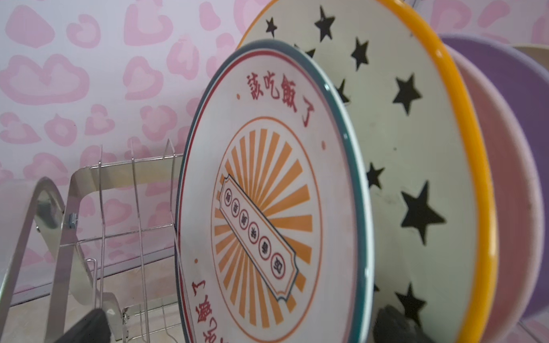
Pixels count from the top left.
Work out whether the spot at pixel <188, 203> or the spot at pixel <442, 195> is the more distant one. the spot at pixel <188, 203>
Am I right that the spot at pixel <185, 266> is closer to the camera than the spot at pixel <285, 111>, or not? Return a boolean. false
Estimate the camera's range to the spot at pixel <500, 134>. roughly 4.6 inches
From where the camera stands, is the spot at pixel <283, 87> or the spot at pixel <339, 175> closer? the spot at pixel <339, 175>
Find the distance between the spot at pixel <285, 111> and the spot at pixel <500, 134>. roughly 3.3 inches
